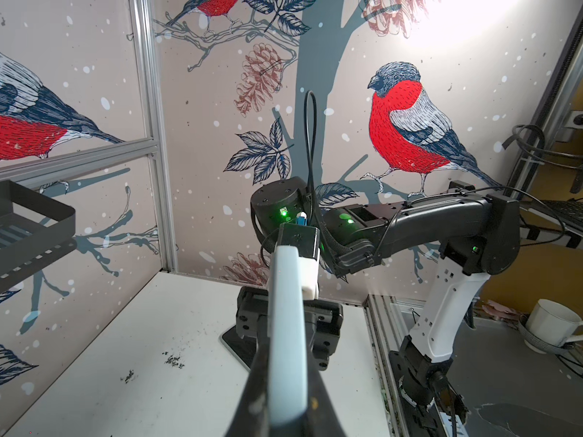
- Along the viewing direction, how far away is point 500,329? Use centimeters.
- 78.5 centimeters
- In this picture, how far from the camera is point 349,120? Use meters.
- 0.640 meters
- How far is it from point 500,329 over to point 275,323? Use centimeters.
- 99.5 centimeters
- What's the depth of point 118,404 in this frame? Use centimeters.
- 49.1 centimeters
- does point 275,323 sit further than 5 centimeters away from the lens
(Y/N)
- Y
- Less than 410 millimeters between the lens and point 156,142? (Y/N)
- N
